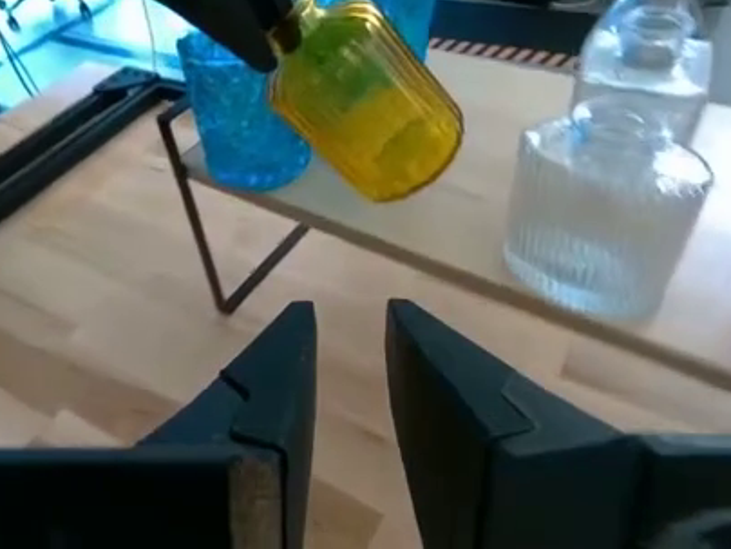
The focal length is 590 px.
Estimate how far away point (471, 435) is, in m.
0.065
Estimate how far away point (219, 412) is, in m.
0.065
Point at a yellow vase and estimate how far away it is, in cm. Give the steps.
Location: (359, 96)
Opposite edges: (286, 19), (440, 173)
Apparent size = sqrt((440 - 286)^2 + (173 - 19)^2) = 218 px
Actual size: about 9.3 cm
Depth = focal length * actual size / apparent size = 590 * 9.3 / 218 = 25.2 cm
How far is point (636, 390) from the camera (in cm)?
37.6
